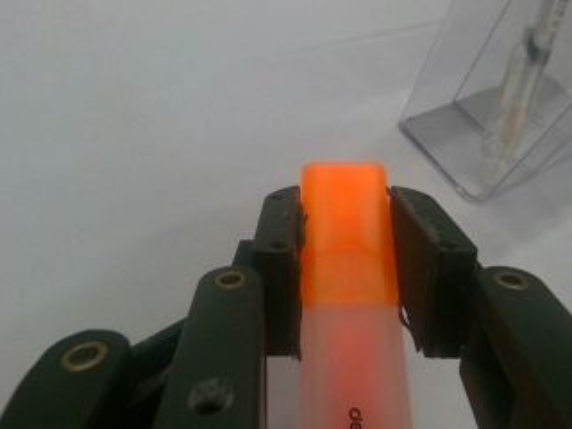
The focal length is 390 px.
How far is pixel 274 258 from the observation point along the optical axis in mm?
80

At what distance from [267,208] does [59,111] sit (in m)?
0.133

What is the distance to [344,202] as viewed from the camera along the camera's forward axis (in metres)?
0.104

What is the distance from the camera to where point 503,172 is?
0.515 feet

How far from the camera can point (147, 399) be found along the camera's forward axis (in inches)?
2.47

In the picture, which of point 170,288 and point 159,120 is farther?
point 159,120

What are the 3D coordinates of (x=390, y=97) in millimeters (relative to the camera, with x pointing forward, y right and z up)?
(210, 58, 64)

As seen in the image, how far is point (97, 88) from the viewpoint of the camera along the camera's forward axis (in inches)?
7.46

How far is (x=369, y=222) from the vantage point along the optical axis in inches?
3.95

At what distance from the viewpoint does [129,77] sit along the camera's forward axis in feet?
0.643

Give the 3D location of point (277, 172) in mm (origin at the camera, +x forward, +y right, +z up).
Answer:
(171, -3, 18)

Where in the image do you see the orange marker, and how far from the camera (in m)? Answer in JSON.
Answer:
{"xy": [347, 269], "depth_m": 0.094}

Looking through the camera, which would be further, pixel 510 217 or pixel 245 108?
pixel 245 108

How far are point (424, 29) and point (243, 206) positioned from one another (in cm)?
18.9

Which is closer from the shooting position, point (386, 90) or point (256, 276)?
point (256, 276)

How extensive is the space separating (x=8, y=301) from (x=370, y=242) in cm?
11.8

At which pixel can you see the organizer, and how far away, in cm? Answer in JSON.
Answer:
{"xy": [542, 99], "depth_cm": 12.9}

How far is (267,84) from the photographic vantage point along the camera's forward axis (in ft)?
0.669

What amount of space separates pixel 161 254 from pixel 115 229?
0.021 meters
